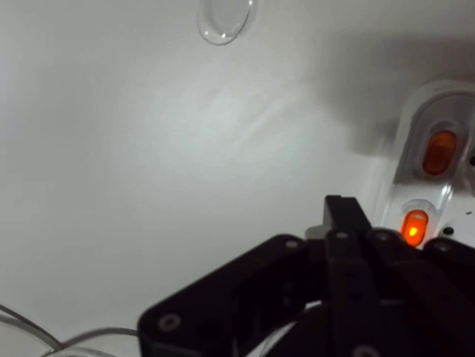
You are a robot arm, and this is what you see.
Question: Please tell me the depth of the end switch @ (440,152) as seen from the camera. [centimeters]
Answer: 18.2 cm

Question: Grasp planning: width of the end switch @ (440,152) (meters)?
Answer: 0.014 m

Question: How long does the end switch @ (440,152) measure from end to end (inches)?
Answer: 1.0 in

